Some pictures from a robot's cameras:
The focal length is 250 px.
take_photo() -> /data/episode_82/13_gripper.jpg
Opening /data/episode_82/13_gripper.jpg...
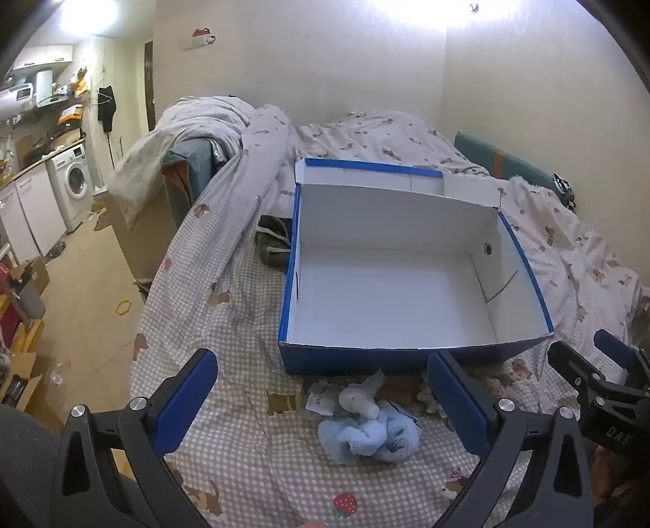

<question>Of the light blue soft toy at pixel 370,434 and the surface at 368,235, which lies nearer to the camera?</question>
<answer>light blue soft toy at pixel 370,434</answer>
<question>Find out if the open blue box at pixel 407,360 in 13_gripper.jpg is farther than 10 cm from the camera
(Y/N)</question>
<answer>Y</answer>
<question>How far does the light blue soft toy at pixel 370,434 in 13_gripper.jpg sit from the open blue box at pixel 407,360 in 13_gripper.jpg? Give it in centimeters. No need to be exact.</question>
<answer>8</answer>
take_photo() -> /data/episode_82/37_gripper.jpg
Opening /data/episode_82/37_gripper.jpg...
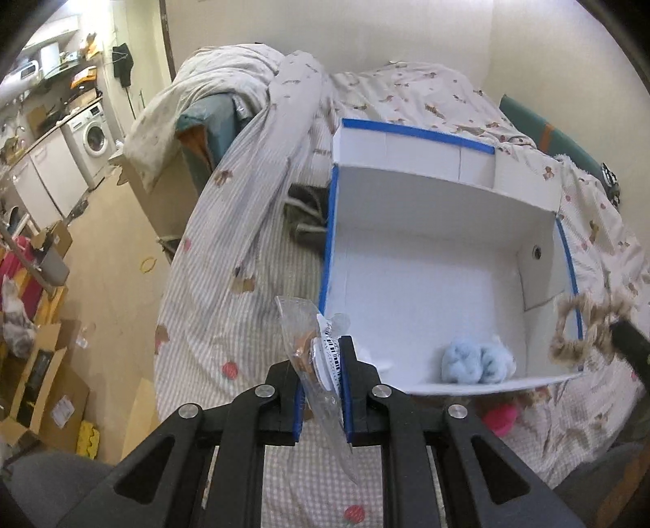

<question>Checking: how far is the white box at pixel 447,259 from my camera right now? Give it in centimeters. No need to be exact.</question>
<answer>35</answer>
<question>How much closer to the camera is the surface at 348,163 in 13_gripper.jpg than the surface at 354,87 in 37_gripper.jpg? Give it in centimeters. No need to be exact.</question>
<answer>42</answer>
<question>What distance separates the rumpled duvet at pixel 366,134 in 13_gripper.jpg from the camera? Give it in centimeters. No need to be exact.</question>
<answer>117</answer>
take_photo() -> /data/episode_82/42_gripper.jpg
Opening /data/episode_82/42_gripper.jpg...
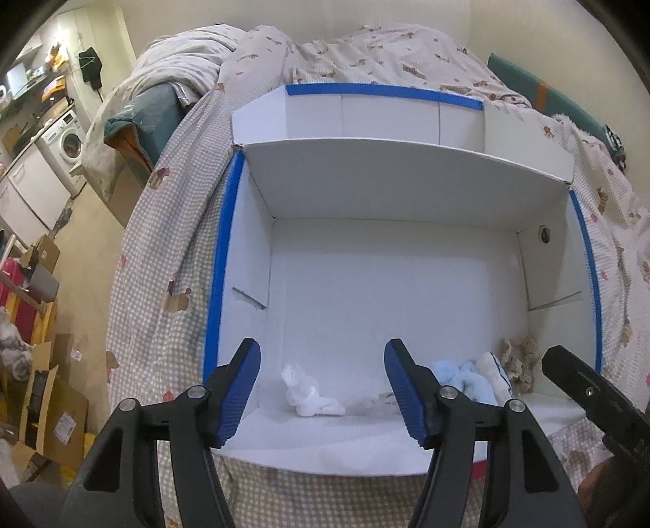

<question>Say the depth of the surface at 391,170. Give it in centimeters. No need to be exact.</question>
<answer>20</answer>
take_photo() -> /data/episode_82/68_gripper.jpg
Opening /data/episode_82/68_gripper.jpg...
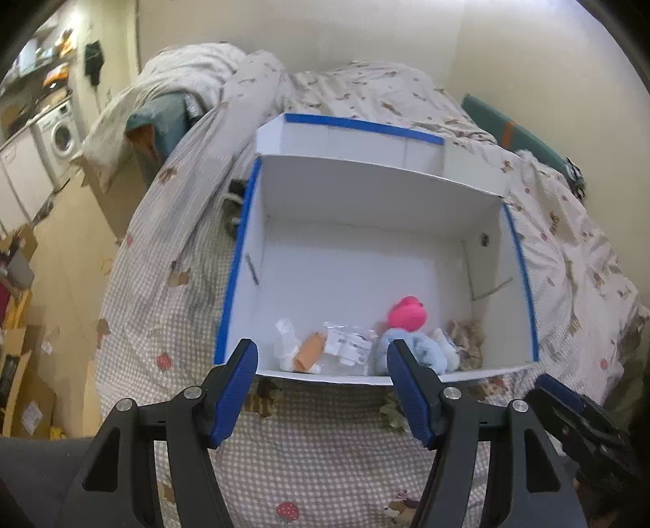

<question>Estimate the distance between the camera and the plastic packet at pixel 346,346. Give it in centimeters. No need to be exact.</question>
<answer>28</answer>
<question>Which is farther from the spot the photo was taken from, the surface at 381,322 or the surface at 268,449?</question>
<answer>surface at 381,322</answer>
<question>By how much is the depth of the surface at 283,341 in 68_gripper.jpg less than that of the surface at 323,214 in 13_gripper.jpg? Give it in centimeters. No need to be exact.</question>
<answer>10</answer>
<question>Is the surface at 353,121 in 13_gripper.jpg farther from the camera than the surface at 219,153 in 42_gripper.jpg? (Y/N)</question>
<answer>Y</answer>
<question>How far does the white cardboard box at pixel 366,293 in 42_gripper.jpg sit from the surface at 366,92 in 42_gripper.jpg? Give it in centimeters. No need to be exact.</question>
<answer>31</answer>
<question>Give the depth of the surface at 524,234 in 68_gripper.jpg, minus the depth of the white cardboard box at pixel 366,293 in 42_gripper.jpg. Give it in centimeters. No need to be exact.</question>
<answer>24</answer>
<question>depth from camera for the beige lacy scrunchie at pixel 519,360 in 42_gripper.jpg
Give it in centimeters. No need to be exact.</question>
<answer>21</answer>
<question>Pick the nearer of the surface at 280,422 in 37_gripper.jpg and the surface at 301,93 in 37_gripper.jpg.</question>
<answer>surface at 280,422 in 37_gripper.jpg</answer>
